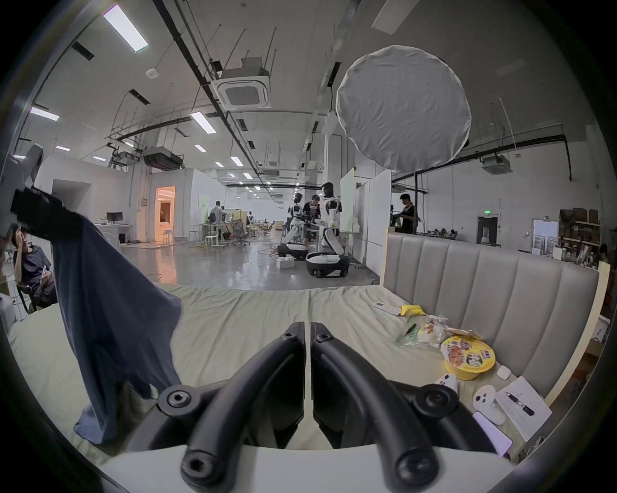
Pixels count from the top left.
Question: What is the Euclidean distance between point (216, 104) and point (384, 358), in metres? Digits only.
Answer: 5.0

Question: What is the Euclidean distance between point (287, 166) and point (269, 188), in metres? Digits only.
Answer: 1.4

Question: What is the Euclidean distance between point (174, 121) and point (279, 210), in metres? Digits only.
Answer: 5.1

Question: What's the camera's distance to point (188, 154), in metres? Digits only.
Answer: 5.8

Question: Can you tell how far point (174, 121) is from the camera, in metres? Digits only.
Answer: 3.3

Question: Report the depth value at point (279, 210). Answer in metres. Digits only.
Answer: 7.2

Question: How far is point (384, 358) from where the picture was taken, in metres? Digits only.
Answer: 0.5

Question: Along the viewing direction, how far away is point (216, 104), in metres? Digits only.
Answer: 3.0

